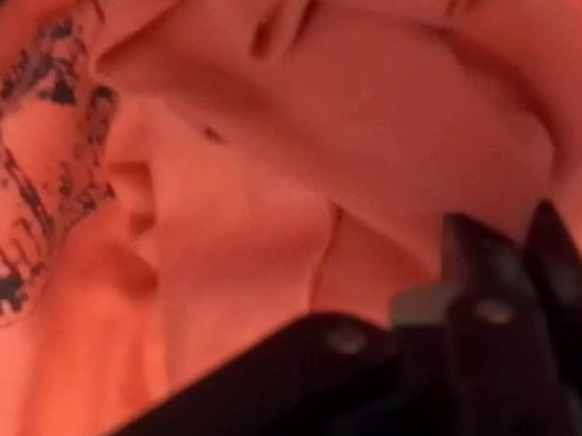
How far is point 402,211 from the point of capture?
163 mm

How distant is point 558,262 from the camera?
0.468 ft

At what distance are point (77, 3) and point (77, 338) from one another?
0.094 metres

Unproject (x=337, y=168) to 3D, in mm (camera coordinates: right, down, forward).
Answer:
(7, -8, 167)

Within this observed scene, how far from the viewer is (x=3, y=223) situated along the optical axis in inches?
10.72

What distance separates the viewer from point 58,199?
0.276m

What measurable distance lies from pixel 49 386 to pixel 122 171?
2.80 inches

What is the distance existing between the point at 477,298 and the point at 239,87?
2.39 inches

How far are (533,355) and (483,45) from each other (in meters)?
0.061

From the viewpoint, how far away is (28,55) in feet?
0.893

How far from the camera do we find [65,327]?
297 mm

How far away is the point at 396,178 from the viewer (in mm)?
163

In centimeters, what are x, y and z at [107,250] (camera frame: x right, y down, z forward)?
(-5.0, 0.8, 28.9)

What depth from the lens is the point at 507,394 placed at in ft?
0.343

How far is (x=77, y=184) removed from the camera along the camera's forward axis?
27.7cm

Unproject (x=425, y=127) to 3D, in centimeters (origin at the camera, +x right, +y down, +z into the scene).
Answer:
(2.0, -1.4, 16.1)
